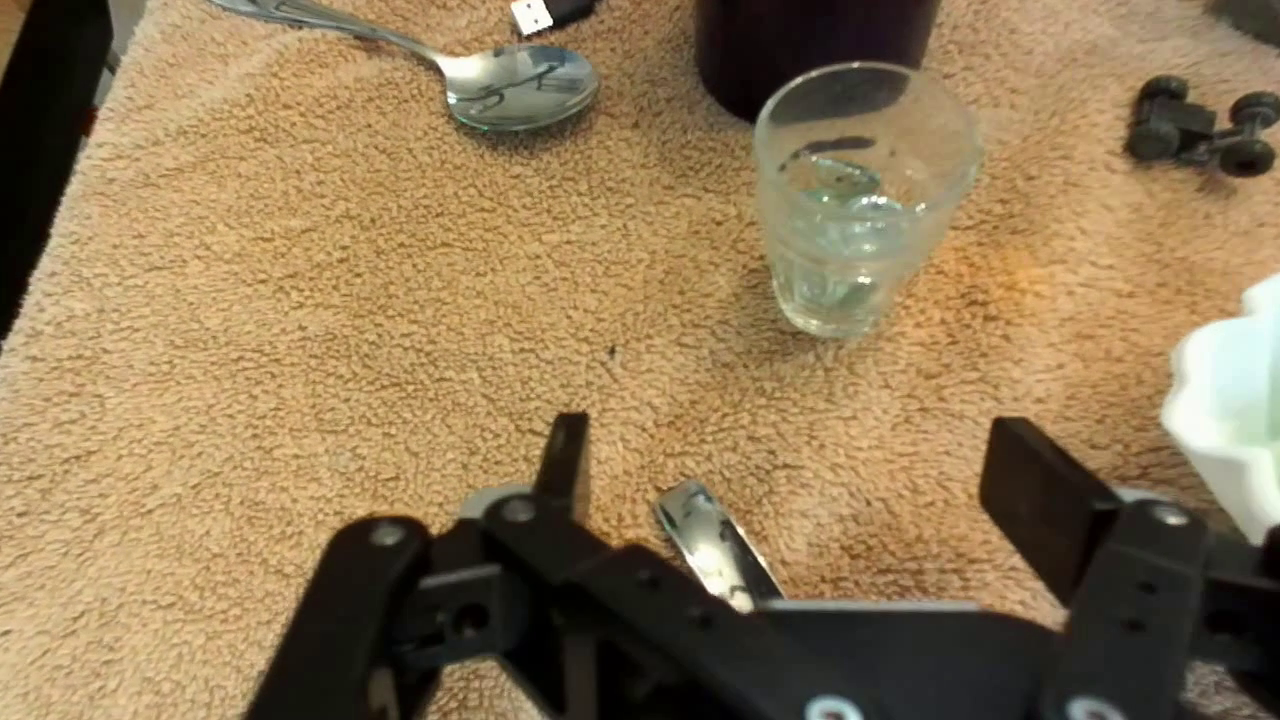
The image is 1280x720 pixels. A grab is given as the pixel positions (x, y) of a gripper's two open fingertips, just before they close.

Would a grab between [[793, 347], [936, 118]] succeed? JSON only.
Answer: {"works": true}

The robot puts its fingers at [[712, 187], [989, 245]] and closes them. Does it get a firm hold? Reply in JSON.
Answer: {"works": true}

